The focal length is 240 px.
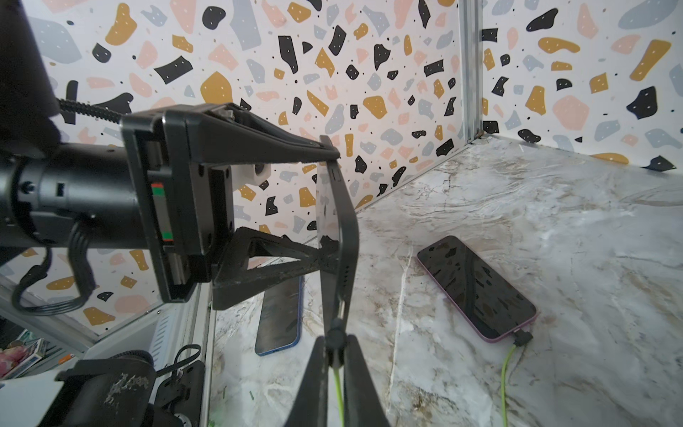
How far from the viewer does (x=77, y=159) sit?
0.119m

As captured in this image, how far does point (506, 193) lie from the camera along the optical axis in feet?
1.398

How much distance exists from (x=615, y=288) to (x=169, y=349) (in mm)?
640

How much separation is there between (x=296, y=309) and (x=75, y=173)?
1.044 ft

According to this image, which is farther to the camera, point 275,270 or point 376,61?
point 376,61

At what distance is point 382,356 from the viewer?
0.967 feet

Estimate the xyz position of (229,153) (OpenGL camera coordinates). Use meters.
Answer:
(-0.051, 0.026, -0.115)

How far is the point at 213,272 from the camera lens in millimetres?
158

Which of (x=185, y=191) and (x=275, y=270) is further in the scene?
(x=275, y=270)

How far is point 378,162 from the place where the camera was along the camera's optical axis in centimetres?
60.0

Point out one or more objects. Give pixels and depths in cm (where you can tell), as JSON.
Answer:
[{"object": "blue-edged phone", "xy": [278, 317], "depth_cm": 38.4}, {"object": "earphone plug", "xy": [522, 337], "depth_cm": 25.7}, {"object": "yellow-green earphone cable", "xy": [338, 392]}, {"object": "purple-edged phone", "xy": [477, 289], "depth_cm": 30.9}]

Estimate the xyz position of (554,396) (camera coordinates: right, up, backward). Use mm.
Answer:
(200, -158, -219)

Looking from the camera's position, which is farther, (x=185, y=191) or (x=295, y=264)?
(x=295, y=264)

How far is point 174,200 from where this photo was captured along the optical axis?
11.6 centimetres

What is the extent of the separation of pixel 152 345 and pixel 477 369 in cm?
52.8

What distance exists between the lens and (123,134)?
101 mm

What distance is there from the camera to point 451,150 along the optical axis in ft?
2.178

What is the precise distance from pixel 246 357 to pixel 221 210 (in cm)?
28.4
